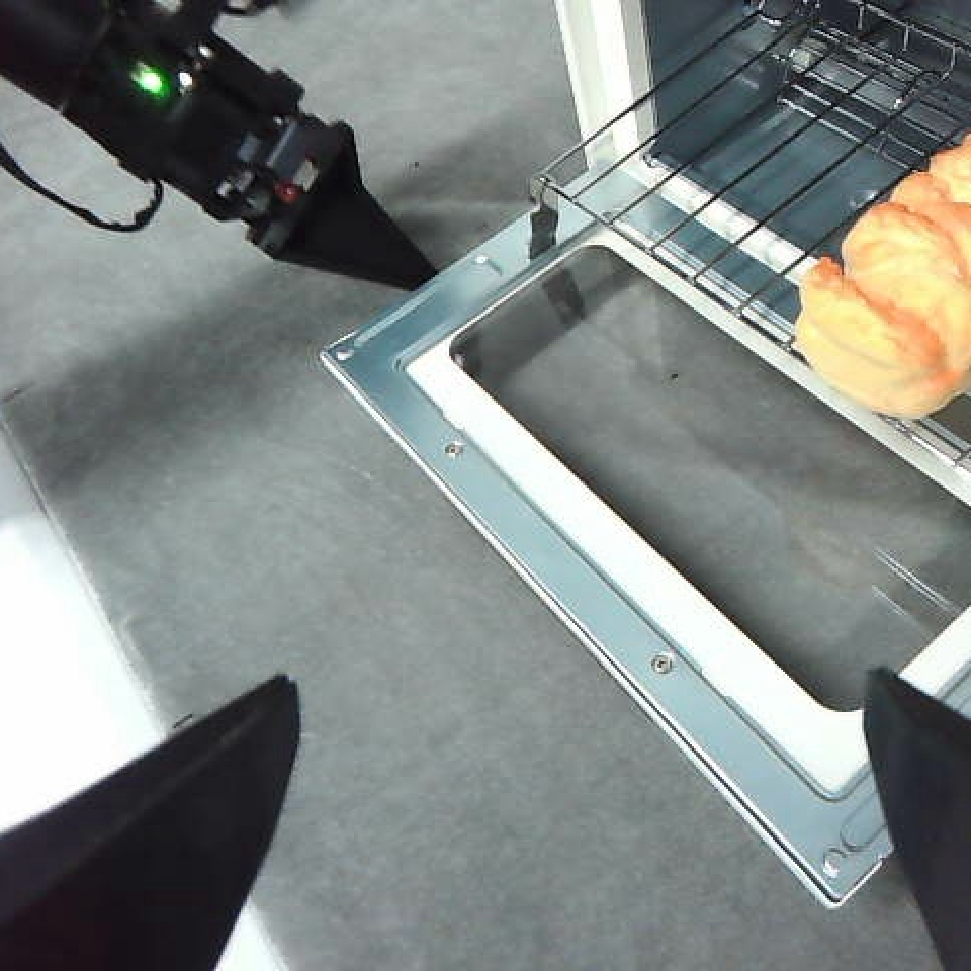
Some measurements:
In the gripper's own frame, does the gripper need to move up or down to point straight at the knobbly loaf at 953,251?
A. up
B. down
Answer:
A. up
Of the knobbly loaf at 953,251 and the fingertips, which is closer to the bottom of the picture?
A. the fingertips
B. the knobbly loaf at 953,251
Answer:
A. the fingertips
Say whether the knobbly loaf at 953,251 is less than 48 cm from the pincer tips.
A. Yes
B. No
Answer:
A. Yes
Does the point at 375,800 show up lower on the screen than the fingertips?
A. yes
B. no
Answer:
A. yes
